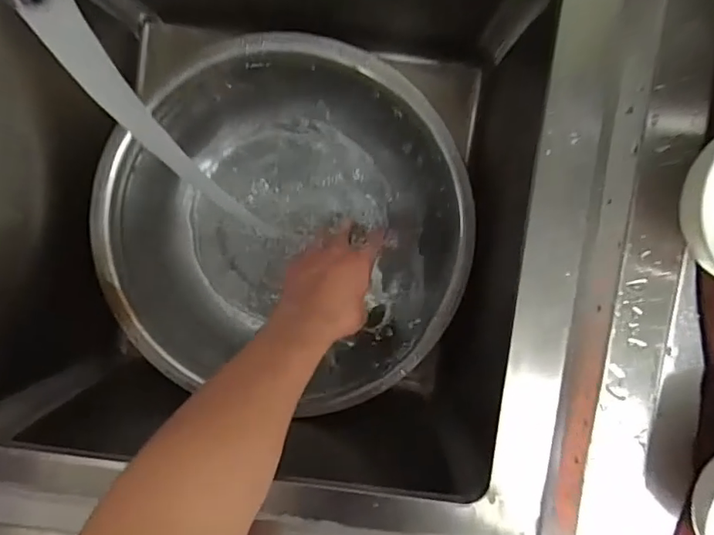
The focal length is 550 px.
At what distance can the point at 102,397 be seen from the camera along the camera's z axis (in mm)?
539

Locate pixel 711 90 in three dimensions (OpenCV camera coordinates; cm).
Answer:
(23.0, -11.5, 35.5)

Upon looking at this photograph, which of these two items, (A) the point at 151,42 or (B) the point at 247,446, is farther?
(A) the point at 151,42

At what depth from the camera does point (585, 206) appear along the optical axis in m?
0.384

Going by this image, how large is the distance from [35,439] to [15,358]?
7.6cm

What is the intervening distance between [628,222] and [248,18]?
1.606 feet

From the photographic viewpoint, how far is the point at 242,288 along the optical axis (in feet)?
2.066

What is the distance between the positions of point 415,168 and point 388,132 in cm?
4.3

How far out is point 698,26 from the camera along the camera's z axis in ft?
1.138

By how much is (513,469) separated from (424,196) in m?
0.257

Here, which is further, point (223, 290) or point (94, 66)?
point (223, 290)

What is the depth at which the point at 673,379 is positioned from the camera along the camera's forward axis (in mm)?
437

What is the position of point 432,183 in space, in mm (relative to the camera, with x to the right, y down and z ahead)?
(73, -80, 527)

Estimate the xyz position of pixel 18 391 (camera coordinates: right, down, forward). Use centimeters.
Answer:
(-29.5, 10.8, 48.0)

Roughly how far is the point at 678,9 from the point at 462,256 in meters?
0.257

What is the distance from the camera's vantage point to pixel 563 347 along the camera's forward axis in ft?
1.303

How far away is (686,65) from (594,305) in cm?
16.7

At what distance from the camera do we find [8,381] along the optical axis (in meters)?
0.471

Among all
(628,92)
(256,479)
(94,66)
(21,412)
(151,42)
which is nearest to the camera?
(94,66)

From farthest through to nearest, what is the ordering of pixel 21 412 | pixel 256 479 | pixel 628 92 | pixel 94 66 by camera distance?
pixel 21 412, pixel 628 92, pixel 256 479, pixel 94 66

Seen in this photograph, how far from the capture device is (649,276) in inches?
14.56

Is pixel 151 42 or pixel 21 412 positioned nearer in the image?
pixel 21 412

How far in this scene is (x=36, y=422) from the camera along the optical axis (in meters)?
0.459
